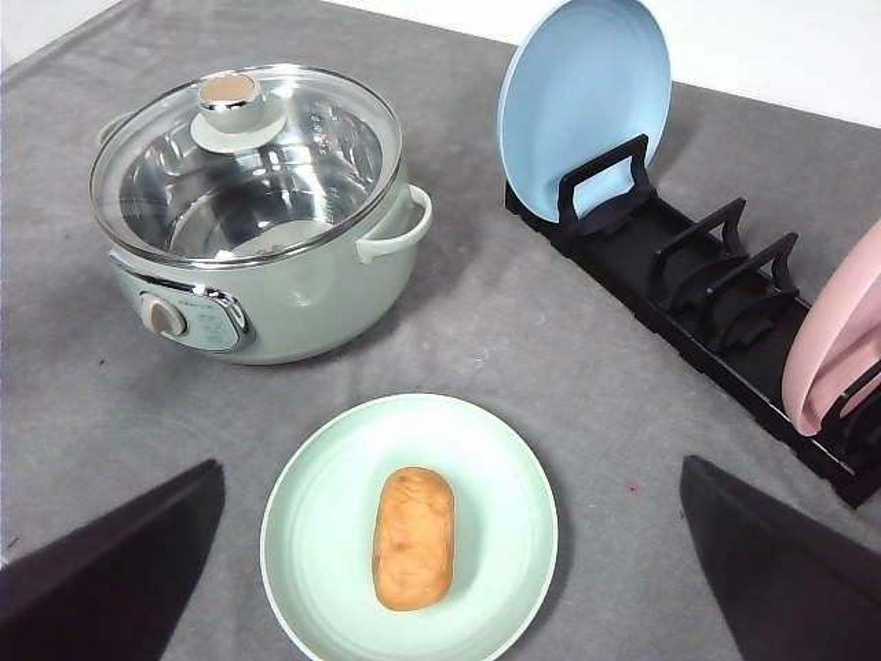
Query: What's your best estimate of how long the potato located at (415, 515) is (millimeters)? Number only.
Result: 88
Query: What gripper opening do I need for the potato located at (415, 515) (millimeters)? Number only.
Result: 51
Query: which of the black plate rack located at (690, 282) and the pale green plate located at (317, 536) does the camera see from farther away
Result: black plate rack
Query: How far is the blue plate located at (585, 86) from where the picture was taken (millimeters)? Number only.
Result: 574
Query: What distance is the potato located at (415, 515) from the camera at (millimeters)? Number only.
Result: 402
